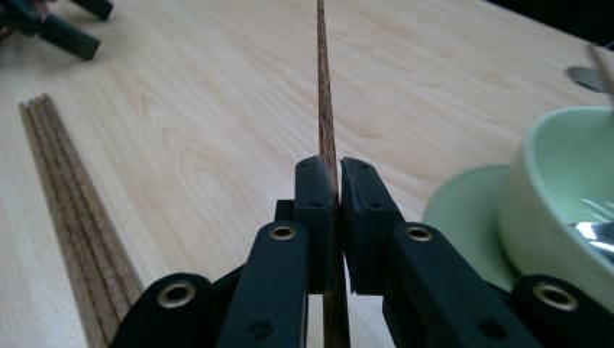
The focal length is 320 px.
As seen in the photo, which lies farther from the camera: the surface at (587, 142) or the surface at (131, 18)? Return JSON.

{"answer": "surface at (131, 18)"}

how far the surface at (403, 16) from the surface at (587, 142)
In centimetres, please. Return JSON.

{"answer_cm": 28.2}

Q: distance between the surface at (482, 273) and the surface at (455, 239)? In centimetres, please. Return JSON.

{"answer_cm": 2.3}

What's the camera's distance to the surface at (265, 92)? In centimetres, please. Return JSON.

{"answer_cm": 27.8}

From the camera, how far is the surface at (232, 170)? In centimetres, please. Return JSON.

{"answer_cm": 21.9}

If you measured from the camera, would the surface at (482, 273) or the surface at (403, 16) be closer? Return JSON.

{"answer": "surface at (482, 273)"}

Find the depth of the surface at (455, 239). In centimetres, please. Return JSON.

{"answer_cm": 18.8}

